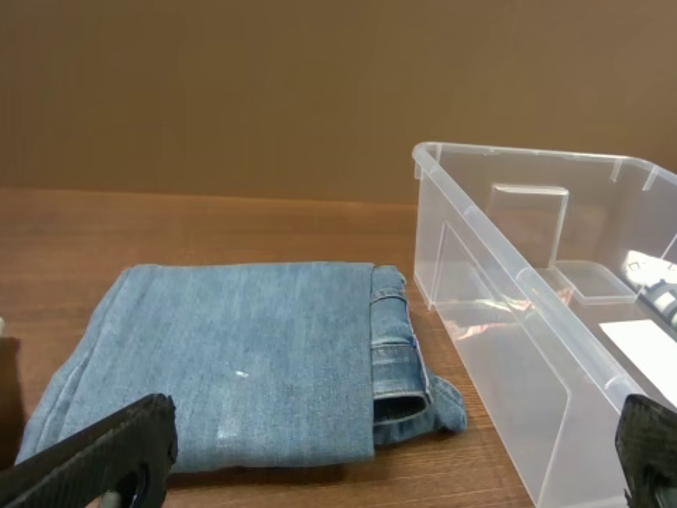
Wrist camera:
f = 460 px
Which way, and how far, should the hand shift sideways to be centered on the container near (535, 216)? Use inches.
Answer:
5.7 right
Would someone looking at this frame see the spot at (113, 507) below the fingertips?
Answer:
yes
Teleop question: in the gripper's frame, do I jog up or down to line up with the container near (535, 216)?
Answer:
down
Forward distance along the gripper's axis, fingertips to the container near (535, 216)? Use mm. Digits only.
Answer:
390
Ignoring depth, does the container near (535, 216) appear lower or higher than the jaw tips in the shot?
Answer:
higher
